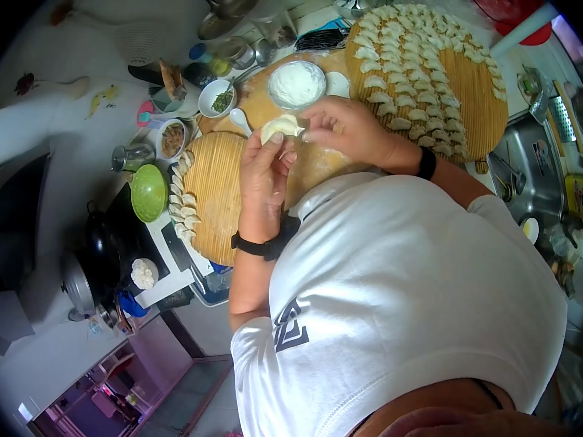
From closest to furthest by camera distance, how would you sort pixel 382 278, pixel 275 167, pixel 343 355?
1. pixel 343 355
2. pixel 382 278
3. pixel 275 167

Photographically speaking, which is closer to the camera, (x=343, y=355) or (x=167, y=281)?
(x=343, y=355)

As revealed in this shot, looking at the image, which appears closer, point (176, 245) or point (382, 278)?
point (382, 278)

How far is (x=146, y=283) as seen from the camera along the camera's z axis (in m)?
0.70

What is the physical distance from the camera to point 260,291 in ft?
1.16

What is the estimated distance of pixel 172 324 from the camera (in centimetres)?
199.9

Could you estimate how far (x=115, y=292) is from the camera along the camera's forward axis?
676 millimetres

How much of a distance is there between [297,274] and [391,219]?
12.1 cm

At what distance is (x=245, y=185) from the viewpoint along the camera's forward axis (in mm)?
318

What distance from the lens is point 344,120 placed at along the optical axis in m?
0.26

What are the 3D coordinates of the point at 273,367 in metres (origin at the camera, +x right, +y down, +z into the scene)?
(-0.019, 0.143, 0.181)

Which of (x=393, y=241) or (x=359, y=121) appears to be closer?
(x=393, y=241)

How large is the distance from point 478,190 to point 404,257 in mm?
247

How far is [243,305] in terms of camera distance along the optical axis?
358 millimetres

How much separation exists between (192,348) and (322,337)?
2431 mm

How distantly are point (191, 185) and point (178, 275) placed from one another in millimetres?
357

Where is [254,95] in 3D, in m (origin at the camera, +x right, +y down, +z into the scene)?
(-0.106, -0.350, 0.563)

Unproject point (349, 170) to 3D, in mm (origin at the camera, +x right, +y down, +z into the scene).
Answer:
(140, -119, 529)

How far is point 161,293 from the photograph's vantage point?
814mm

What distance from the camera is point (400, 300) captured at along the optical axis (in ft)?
0.49

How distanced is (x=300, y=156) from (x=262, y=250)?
293 millimetres

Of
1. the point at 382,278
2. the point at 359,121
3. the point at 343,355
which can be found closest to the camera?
the point at 343,355

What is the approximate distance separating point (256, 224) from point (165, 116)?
527 millimetres
